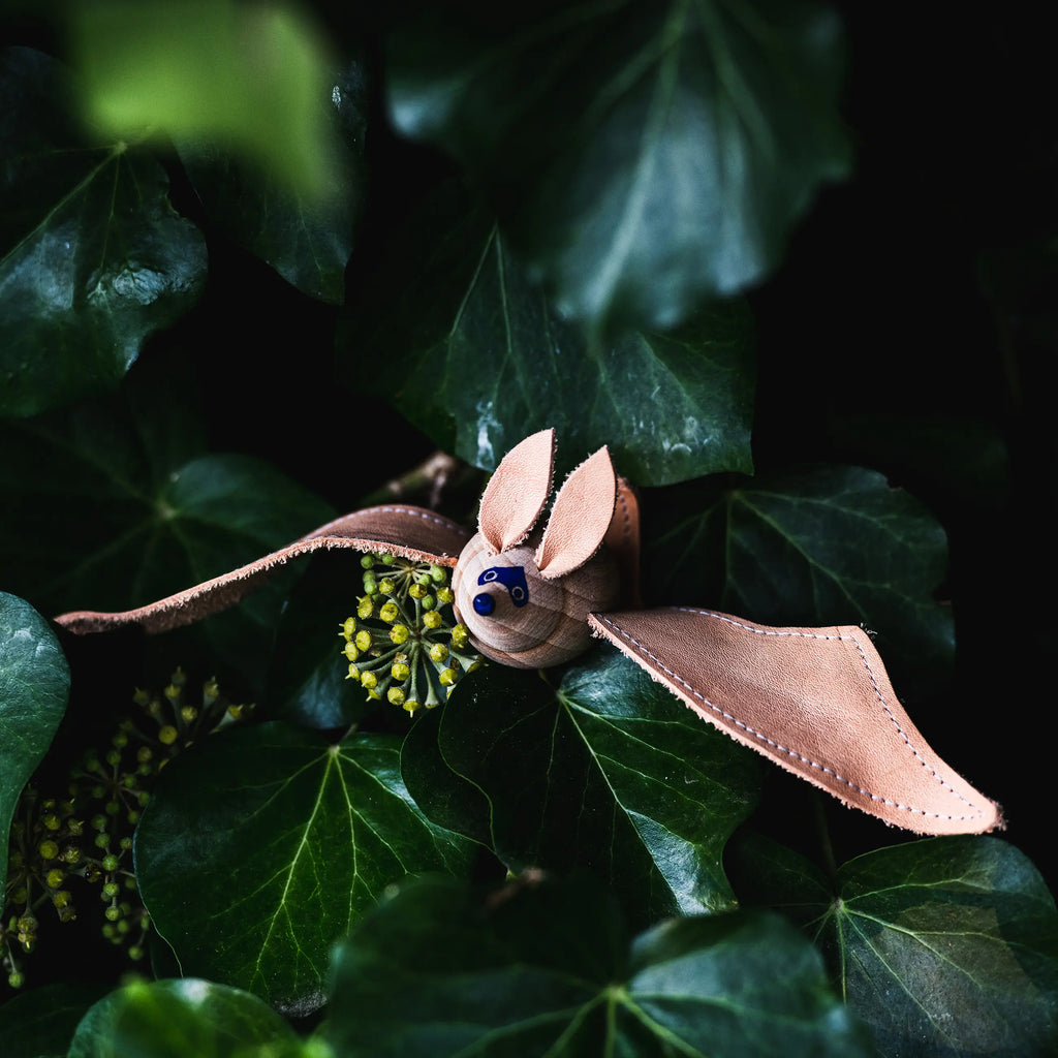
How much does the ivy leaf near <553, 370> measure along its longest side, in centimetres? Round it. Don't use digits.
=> Nine centimetres
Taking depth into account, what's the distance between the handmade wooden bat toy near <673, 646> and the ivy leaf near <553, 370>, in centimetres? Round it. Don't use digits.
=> Seven centimetres
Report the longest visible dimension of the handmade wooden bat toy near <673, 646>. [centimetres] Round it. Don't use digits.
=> Nineteen centimetres
